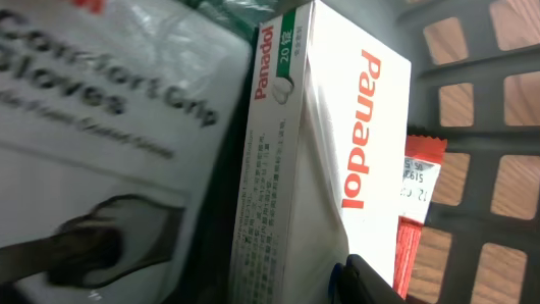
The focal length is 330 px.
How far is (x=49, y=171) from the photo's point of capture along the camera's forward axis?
7.1 centimetres

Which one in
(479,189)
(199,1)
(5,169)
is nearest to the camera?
(5,169)

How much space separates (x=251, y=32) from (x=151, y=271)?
0.239 feet

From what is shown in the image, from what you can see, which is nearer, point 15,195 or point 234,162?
point 15,195

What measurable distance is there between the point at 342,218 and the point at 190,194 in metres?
0.04

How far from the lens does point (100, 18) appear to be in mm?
77

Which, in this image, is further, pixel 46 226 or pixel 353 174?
pixel 353 174

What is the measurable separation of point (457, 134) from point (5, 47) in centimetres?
14.2

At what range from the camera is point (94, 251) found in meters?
0.08

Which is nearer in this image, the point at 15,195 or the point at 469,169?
the point at 15,195

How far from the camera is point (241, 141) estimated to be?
0.321ft

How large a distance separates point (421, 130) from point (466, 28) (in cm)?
4.3

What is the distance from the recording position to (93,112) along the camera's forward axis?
76mm

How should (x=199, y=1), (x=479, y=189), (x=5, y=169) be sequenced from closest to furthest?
(x=5, y=169)
(x=199, y=1)
(x=479, y=189)

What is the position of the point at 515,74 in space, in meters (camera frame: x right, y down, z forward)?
(0.085, -0.027, 0.112)

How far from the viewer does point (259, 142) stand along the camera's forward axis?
0.290 feet

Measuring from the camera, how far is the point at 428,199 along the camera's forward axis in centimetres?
12.8

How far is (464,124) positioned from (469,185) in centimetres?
2.4

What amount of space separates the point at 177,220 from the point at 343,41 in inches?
2.55

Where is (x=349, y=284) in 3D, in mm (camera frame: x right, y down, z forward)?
(19, 31, 77)

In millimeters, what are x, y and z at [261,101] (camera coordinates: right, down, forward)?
(-2, -14, 90)

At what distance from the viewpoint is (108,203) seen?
0.08 metres

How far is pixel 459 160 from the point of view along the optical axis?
0.13m
